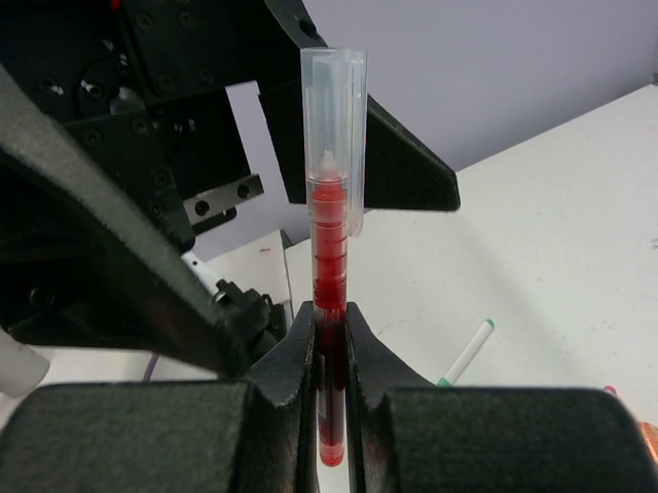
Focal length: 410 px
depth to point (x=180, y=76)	13.4 centimetres
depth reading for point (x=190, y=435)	3.2 centimetres
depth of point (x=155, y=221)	12.9 centimetres
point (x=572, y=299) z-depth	46.2 centimetres
